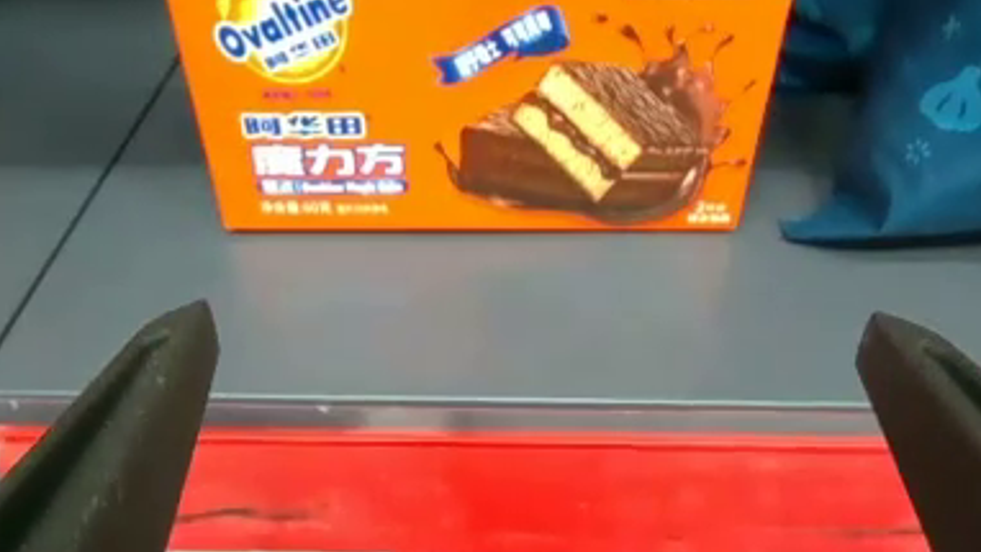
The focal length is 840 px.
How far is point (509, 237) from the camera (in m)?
0.292
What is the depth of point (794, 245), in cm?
29.1
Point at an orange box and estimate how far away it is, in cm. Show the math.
Pixel: (478, 62)
Edge pixels: (183, 64), (774, 64)
Size in pixels = 774 - 183 = 591 px
Physical size ~ 17.7 cm
Distance = focal length * physical size / size in pixels = 840 * 17.7 / 591 = 25.2 cm
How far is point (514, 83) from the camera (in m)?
0.255
